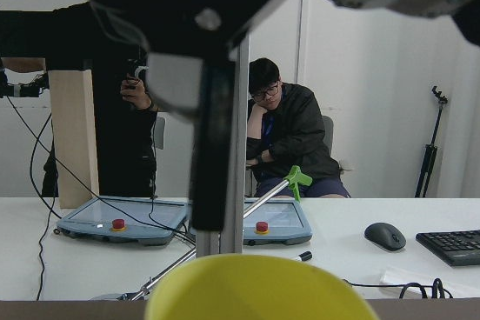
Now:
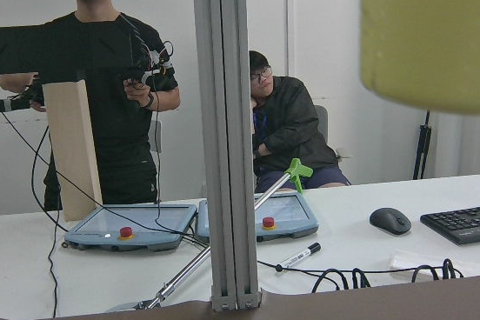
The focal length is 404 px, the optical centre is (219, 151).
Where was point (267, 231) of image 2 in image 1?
[260, 236]
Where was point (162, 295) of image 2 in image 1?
[146, 289]
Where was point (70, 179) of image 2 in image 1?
[69, 167]
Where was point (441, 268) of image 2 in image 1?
[431, 287]
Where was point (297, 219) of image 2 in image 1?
[291, 226]
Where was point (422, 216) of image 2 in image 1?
[418, 235]
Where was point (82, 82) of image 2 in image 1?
[88, 71]
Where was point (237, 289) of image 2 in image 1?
hidden
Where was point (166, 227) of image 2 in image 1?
[159, 222]
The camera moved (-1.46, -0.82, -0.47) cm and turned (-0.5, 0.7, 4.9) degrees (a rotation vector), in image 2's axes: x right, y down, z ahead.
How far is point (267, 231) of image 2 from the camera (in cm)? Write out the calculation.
In image 1: (260, 236)
Lens distortion: small
Without the rotation = (260, 236) rotated by (0.5, -0.7, -4.9) degrees = (262, 229)
Disparity in x = 262 - 267 = -5 px, too small to triangulate
Depth by eye ≈ 95.0 cm
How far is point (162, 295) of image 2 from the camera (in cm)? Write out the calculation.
In image 1: (146, 289)
Lens distortion: small
Without the rotation = (146, 289) rotated by (0.5, -0.7, -4.9) degrees = (153, 291)
Disparity in x = 153 - 162 = -9 px, too small to triangulate
Depth by eye ≈ 74.2 cm
